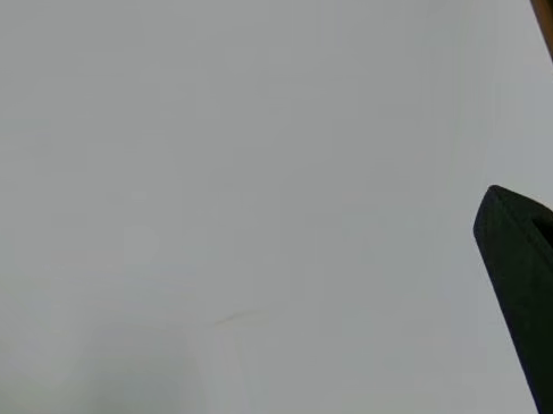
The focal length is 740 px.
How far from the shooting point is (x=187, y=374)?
0.290 meters

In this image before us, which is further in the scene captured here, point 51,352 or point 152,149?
point 152,149

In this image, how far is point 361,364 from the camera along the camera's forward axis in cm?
31.9

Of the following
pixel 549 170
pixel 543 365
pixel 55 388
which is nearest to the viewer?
pixel 543 365

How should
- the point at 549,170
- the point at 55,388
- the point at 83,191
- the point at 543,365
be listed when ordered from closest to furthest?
the point at 543,365
the point at 55,388
the point at 83,191
the point at 549,170

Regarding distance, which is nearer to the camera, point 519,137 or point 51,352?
point 51,352

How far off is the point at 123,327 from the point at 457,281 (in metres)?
0.160

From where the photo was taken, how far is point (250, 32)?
1.393 ft

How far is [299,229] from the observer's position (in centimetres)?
35.1

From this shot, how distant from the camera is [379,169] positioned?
0.390m

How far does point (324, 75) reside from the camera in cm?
42.0

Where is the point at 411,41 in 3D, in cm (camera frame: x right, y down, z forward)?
(7.6, -9.7, 46.2)

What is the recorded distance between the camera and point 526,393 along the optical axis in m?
0.336

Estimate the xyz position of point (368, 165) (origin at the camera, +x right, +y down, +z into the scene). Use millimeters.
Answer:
(44, -21, 390)

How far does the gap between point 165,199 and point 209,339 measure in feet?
0.238

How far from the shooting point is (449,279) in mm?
361

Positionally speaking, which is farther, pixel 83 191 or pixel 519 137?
pixel 519 137

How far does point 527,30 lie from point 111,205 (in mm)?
306

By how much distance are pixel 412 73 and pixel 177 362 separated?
235 millimetres

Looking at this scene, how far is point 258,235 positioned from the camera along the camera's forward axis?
34.2cm

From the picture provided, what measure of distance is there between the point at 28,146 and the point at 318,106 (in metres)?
0.157

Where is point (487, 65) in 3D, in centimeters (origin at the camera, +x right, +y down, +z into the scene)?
(11.9, -8.3, 46.8)

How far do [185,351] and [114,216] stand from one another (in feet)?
0.232
